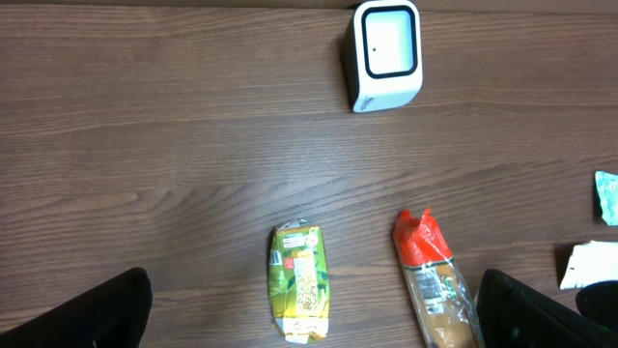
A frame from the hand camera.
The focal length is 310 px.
Let me know the depth of the surface at 362,197. Reply in plain English.
Depth: 436mm.
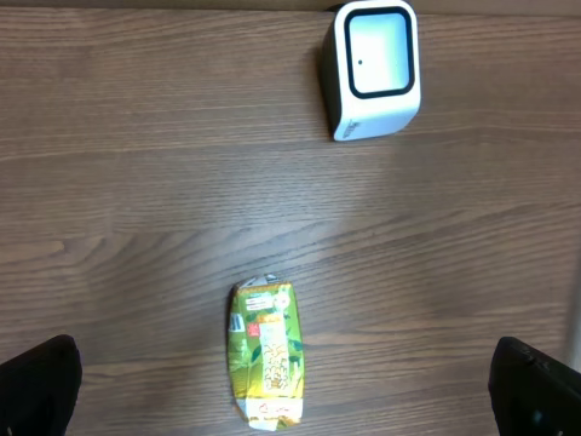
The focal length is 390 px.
Let me know the depth of the surface at 257,328. Reply in plain English.
Depth: 373mm.
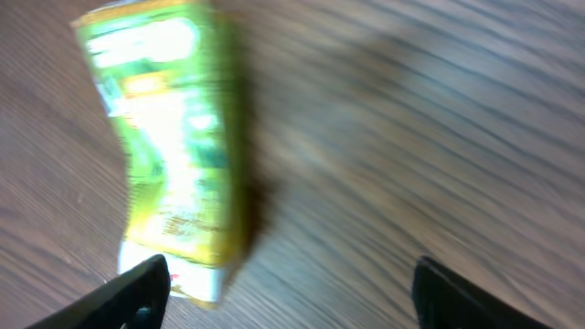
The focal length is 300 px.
Let me know the depth of the surface at 570,18. Reply in plain English.
Depth: 107mm.
